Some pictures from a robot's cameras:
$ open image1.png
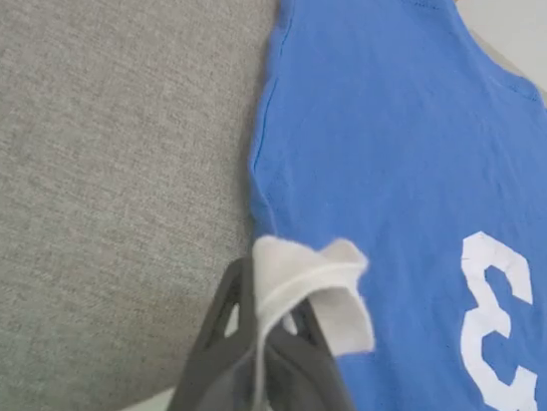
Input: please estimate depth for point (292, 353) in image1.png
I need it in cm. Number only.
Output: 8.3
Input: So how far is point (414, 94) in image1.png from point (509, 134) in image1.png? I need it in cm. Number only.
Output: 9.2
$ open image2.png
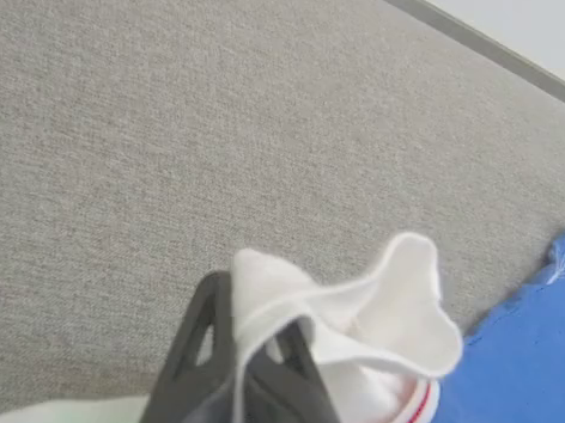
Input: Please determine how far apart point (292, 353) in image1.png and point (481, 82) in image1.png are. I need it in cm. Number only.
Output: 29.5
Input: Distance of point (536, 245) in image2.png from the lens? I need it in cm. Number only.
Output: 36.1
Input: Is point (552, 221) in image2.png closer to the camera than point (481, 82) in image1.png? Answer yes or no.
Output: No.
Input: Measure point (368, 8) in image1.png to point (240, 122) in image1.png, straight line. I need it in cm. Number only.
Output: 13.7
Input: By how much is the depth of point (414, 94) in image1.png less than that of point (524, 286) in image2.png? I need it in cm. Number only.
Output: 5.9
